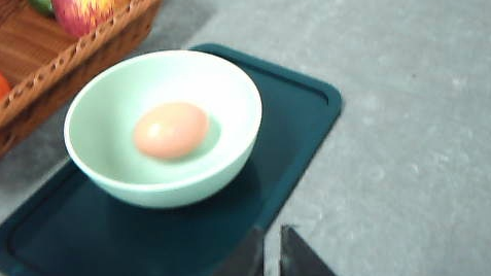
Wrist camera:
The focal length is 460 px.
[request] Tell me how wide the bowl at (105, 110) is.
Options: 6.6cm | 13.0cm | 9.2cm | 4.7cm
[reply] 13.0cm
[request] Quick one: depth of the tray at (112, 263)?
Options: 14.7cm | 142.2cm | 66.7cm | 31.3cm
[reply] 31.3cm
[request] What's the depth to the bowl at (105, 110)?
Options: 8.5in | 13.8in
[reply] 13.8in
